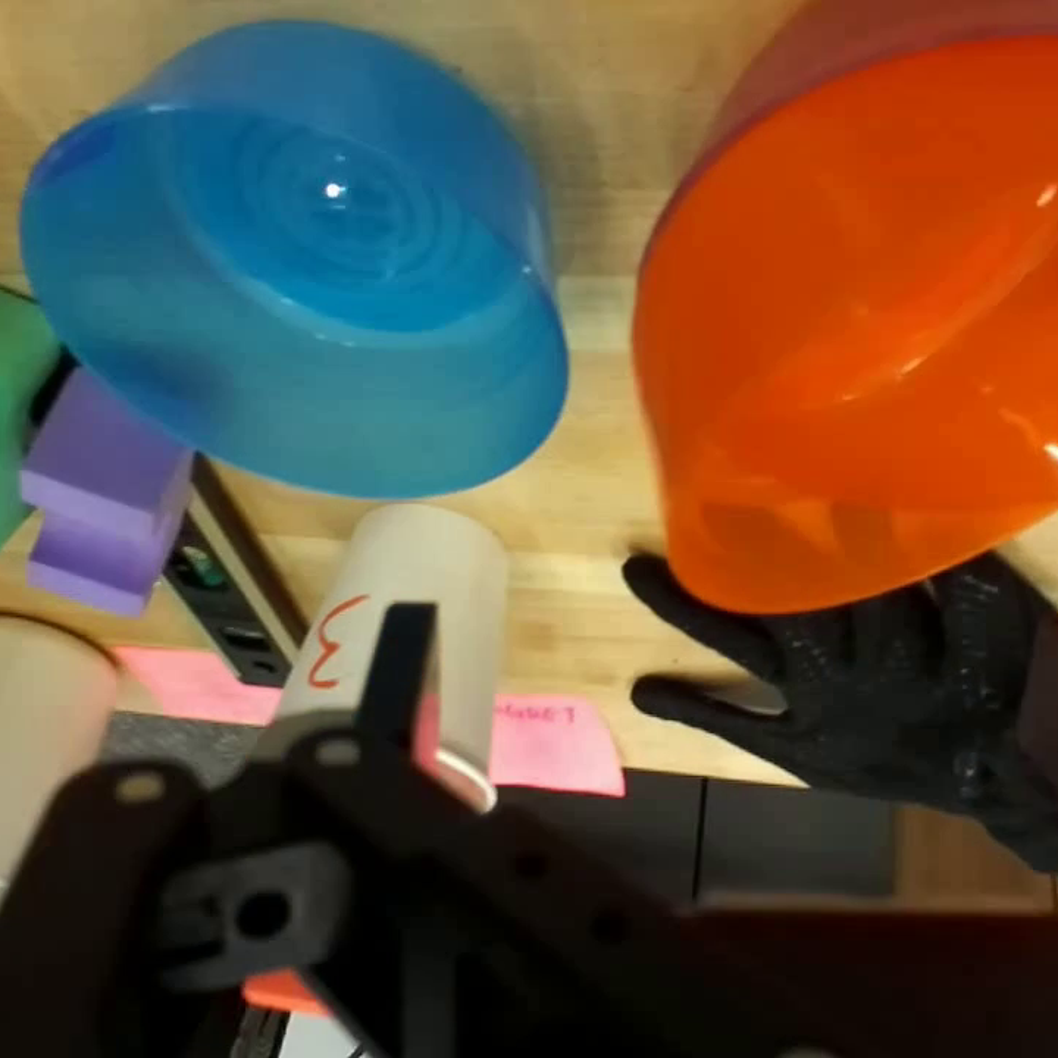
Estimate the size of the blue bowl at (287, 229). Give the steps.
Actual size ≈ 11.4 cm
Edge pixels: (165, 64), (463, 488)
Apparent size = √((463 - 165)² + (488 - 64)²) = 518 px
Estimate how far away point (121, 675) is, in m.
0.555
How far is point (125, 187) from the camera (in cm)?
24.8
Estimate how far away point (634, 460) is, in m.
0.329
